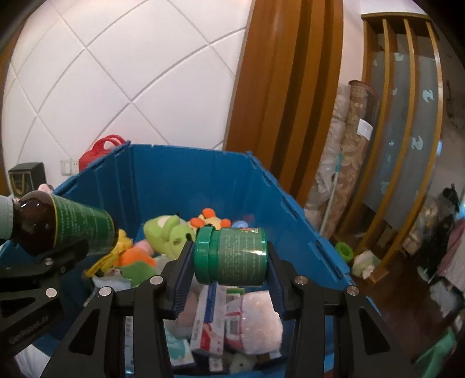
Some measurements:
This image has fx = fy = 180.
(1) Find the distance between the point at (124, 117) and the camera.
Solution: Estimated at 61.6 centimeters.
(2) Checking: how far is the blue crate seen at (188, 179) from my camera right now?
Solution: The blue crate seen at (188, 179) sits about 56.0 centimeters away.
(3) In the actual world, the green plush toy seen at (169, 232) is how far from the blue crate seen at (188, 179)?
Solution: Roughly 25.1 centimeters in a straight line.
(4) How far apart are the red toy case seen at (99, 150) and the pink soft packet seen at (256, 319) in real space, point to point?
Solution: Just about 74.6 centimeters.
